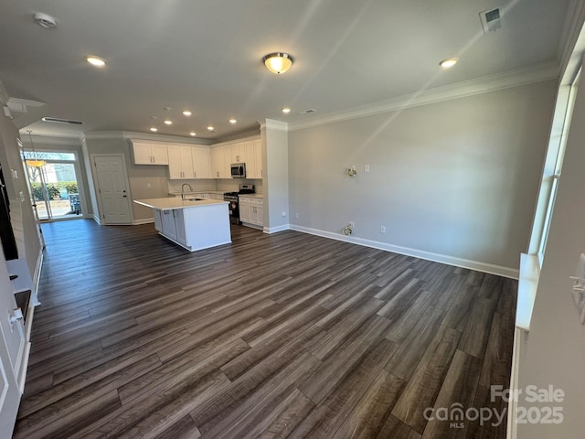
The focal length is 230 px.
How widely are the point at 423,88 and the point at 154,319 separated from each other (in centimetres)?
457

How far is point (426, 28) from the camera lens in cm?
203

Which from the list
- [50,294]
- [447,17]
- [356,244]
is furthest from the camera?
[356,244]

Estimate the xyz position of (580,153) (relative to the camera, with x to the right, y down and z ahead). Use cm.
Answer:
(104, -24, 84)

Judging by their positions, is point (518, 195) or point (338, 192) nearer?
point (518, 195)

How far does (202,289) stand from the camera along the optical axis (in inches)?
117

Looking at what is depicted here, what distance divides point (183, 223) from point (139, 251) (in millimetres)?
1043

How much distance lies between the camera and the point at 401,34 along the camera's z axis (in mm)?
2111

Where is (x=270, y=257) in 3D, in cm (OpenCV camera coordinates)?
(-40, 67, 408)

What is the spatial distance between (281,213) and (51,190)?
7.87 metres

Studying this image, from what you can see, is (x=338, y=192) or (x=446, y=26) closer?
(x=446, y=26)

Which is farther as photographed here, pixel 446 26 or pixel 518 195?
pixel 518 195

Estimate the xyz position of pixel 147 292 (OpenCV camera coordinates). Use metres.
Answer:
(-1.82, 0.91, 2.90)

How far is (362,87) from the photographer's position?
3.36 meters

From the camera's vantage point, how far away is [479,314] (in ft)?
7.78

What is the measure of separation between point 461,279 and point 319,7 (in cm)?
349

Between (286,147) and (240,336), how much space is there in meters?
4.67

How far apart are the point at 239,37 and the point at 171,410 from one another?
298cm

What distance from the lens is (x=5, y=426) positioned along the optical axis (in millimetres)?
1199

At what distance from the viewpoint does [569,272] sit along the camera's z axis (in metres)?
0.80

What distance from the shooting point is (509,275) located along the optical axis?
3143 mm

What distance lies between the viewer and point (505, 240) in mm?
3133

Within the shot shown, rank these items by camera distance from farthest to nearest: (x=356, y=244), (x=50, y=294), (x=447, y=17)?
(x=356, y=244) → (x=50, y=294) → (x=447, y=17)
